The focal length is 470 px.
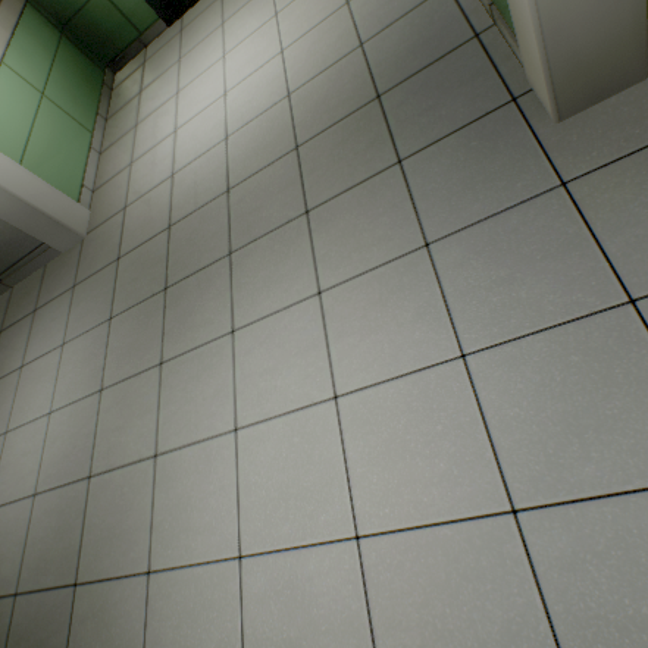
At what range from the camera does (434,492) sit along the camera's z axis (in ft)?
5.06

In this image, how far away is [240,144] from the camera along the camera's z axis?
2940 mm

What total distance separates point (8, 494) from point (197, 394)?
1.58 metres

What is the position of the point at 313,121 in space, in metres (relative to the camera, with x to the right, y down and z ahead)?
(-0.07, -1.15, 2.64)

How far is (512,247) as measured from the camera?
68.7 inches

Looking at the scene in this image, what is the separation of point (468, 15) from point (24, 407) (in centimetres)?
352

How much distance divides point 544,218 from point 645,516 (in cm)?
96

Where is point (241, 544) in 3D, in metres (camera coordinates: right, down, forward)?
(-0.33, 0.85, 1.81)

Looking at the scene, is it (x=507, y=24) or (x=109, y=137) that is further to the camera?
(x=109, y=137)

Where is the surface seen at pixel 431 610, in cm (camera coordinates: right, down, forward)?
(30, 83, 142)

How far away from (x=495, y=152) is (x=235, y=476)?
5.54ft

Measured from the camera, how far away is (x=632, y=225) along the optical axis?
5.17 feet

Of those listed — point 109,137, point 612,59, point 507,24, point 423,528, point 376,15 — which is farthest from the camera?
point 109,137

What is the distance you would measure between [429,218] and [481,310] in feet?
1.59

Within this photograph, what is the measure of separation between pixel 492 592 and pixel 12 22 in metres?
5.05

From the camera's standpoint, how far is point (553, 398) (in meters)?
1.49

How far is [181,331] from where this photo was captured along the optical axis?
250 centimetres

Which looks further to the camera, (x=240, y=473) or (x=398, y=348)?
(x=240, y=473)

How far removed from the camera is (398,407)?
5.62ft

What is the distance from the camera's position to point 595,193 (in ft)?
5.50

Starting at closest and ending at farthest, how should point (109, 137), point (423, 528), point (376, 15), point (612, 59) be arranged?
point (423, 528), point (612, 59), point (376, 15), point (109, 137)

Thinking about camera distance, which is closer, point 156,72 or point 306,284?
point 306,284

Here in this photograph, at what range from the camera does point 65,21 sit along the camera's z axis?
168 inches
